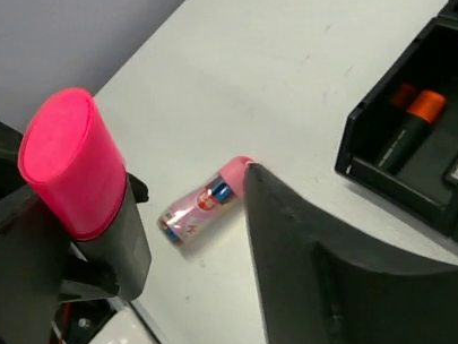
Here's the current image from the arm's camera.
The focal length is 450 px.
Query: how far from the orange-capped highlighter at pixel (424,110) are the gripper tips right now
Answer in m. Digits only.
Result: 0.402
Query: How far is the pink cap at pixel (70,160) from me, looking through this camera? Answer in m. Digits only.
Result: 0.096
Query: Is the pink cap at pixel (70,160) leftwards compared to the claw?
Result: yes
